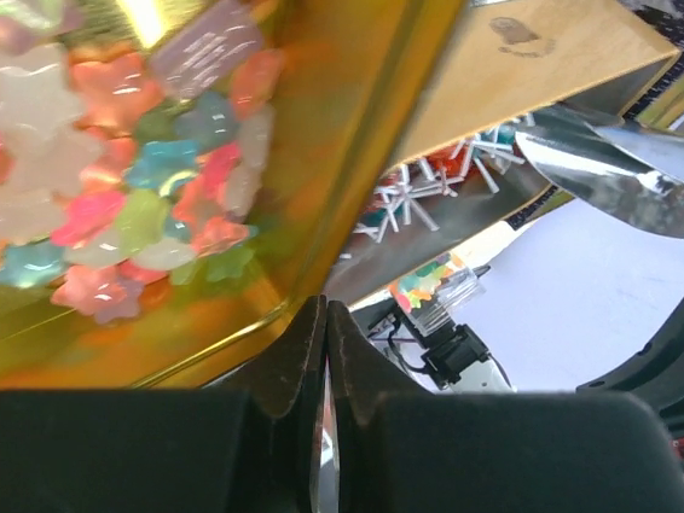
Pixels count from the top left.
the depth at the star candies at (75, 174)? 4.4 inches
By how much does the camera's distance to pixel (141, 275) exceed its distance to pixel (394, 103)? 2.1 inches
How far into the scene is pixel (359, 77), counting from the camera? 4.2 inches
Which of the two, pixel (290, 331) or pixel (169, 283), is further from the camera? pixel (169, 283)
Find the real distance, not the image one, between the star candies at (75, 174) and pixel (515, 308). 35.9 inches
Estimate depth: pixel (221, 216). 6.1 inches
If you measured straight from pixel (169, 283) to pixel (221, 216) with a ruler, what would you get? 1.4 inches
